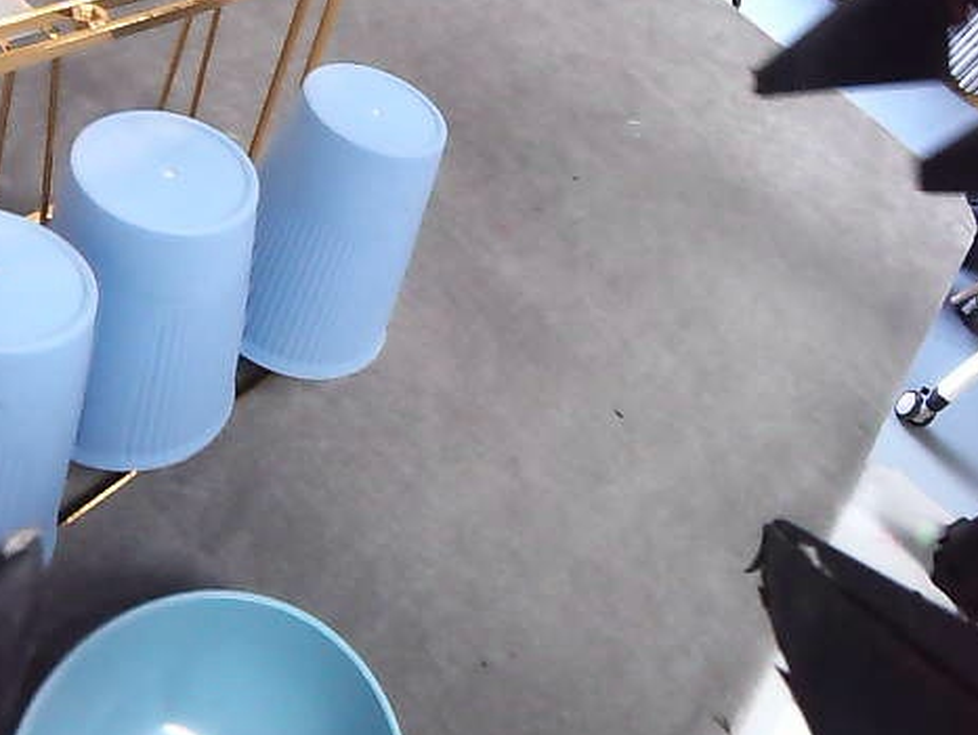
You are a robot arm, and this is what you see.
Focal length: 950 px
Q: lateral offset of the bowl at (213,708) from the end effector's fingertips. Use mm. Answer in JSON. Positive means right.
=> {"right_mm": -67}
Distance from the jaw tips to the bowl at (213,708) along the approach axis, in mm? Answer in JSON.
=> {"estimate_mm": 157}
